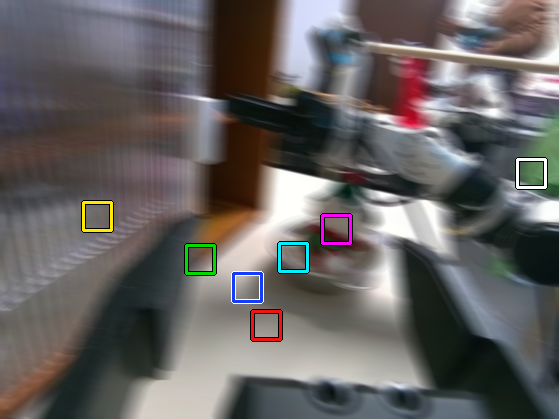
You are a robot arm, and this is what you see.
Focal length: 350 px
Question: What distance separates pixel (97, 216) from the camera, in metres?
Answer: 0.23 meters

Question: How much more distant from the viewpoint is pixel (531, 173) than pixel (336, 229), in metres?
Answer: 0.71 meters

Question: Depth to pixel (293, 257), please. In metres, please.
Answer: 0.41 meters

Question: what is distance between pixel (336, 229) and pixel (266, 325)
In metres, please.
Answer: 0.13 meters

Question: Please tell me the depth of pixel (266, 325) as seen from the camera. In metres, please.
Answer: 0.34 meters

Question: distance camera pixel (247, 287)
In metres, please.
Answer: 0.39 meters

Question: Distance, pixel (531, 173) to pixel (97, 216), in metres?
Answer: 1.27 meters

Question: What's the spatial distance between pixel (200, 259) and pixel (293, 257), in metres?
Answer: 0.11 meters

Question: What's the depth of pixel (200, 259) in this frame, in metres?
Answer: 0.40 meters

